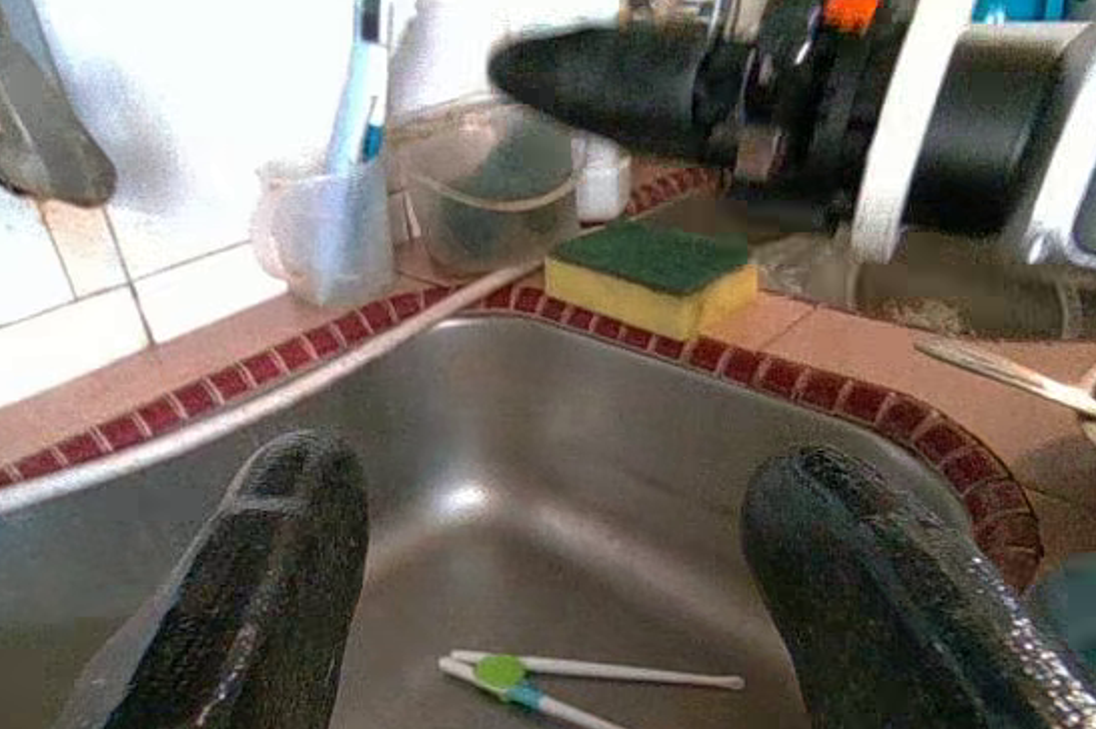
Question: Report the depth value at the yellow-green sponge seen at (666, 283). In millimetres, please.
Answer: around 410 mm

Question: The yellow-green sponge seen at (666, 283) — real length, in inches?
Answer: around 4.5 in

